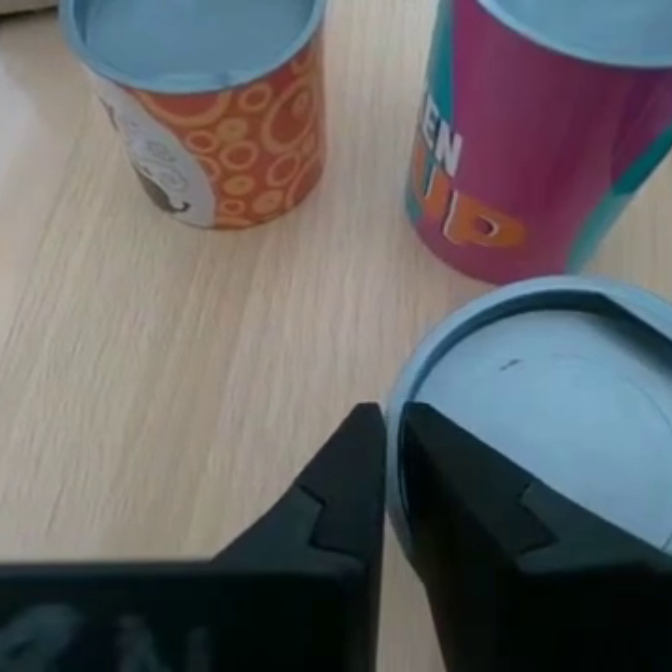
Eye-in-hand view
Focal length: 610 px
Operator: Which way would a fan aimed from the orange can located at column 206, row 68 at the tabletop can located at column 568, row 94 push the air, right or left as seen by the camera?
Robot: Right
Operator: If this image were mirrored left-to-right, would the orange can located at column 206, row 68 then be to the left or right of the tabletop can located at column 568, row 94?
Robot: Right
